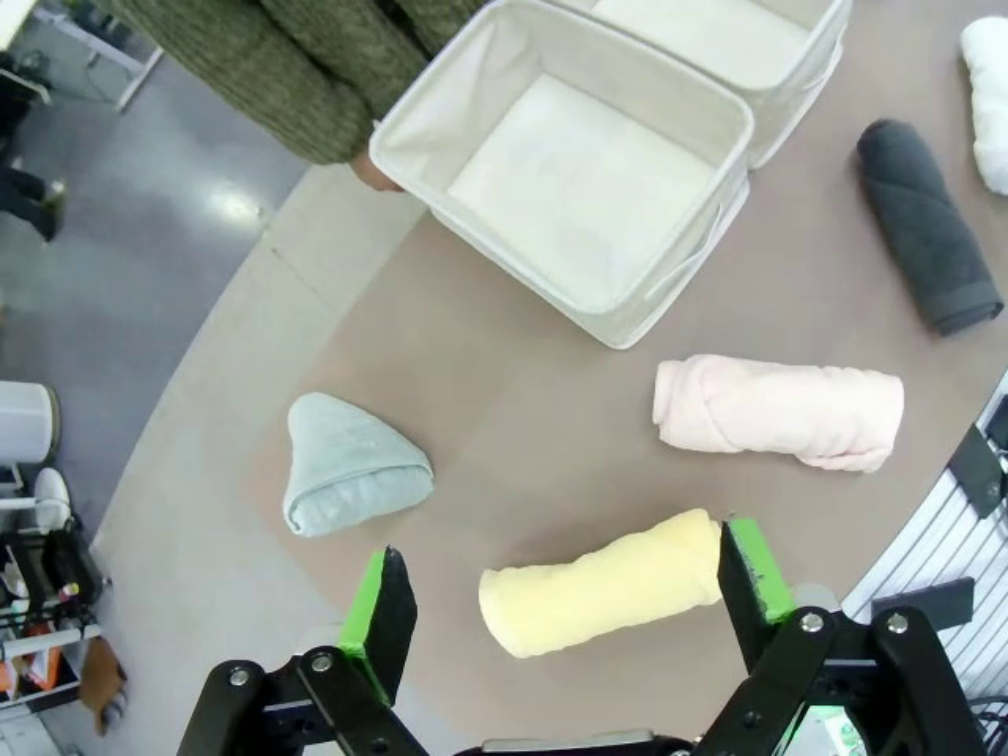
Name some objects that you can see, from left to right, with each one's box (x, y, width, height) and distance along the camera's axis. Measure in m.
- white trash can: [0, 381, 58, 82]; 2.045 m
- light blue folded towel: [284, 392, 149, 145]; 0.468 m
- white fabric storage bin: [370, 0, 383, 348]; 0.555 m
- yellow rolled towel: [479, 509, 242, 149]; 0.439 m
- white fabric storage bin: [556, 0, 296, 169]; 0.496 m
- pink rolled towel: [652, 354, 252, 118]; 0.401 m
- dark gray rolled towel: [857, 120, 146, 215]; 0.383 m

